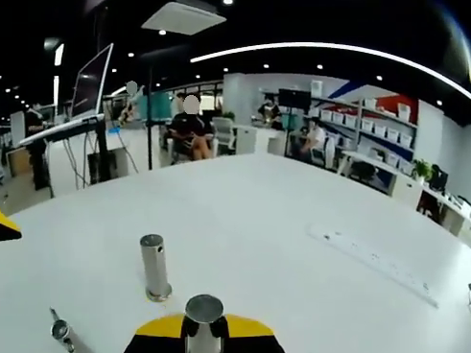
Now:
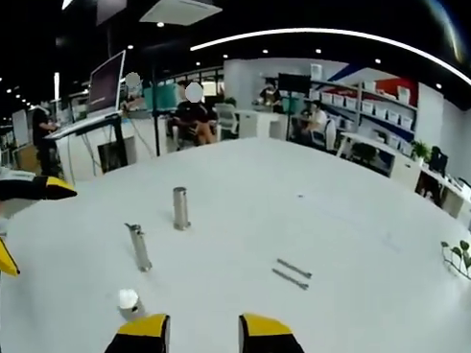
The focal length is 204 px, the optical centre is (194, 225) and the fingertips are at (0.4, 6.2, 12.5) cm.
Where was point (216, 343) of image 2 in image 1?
out of view
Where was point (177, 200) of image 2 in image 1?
[150, 257]
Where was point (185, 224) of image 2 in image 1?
[164, 293]
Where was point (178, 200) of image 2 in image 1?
[152, 259]
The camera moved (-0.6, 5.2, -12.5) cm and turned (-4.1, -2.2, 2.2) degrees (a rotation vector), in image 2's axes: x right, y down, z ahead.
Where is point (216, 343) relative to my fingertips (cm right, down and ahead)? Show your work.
Match in image 1: out of view, so can't triangulate
Estimated depth ≈ 16.6 cm
Right of the camera ≈ 2.1 cm
Down from the camera ≈ 11.0 cm
Offset = (right, down, depth) - fingertips = (2.1, 11.0, 16.6) - (0.4, 6.2, 12.5) = (1.7, 4.8, 4.1) cm
If I closed now, would that point be between the fingertips? no
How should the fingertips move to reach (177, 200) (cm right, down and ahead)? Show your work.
Match in image 1: (150, 257)
Lens distortion: small
Corrected for the turn = (150, 257) rotated by (4.1, 2.2, -2.2) degrees = (159, 243)
Shift in y = 243 - 200 = 43 px
Pixels from centre = 243 - 225 = 18 px
Depth = (focal length × move down - pixels from centre × move ahead) / shift = (204 × 5.2 - 18 × (-12.5)) / 43 = (1060.8 - (-225)) / 43 = 1285.8 / 43 = 29.9 cm
Right of the camera ≈ -2.4 cm
Down from the camera ≈ -3.8 cm
Offset = (right, down, depth) - fingertips = (-2.4, -3.8, 29.9) - (0.4, 6.2, 12.5) = (-2.8, -10.0, 17.4) cm
If I closed now, would that point be between the fingertips? no
